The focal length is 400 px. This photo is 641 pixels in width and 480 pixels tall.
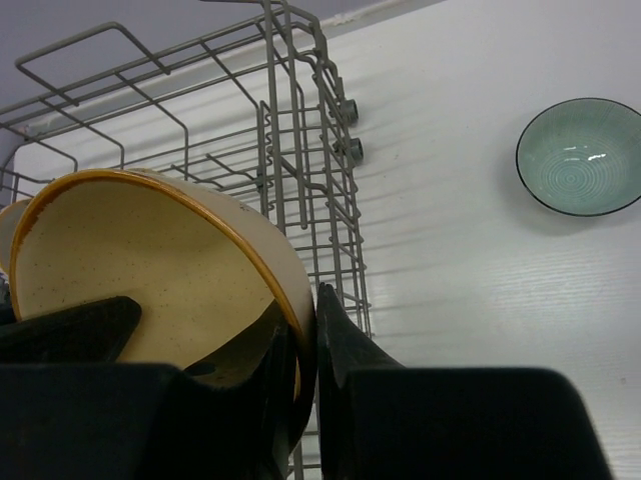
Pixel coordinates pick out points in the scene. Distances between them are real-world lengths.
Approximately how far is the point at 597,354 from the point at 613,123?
0.21 m

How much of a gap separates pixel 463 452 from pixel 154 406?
2.4cm

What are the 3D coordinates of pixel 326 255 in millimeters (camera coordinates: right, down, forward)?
(4, 14, 446)

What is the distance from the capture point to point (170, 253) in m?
0.16

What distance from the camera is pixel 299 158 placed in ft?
0.90

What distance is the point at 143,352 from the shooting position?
0.16 m

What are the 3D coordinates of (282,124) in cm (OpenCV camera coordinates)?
(-5.0, -15.1, 50.4)

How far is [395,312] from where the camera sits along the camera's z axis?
1.387 ft

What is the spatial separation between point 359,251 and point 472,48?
27.4cm

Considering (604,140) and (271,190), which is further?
(271,190)

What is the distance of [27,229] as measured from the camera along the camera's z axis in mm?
123

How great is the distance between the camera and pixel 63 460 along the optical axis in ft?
0.10

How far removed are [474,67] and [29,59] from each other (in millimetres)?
469

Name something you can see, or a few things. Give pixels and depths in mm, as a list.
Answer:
- white worktop [451,260]: 416 mm
- teal bowl [581,157]: 372 mm

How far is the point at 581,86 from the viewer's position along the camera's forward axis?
411 millimetres

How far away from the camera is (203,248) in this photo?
0.513 ft

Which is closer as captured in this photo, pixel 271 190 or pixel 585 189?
pixel 585 189

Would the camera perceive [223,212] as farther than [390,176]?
No
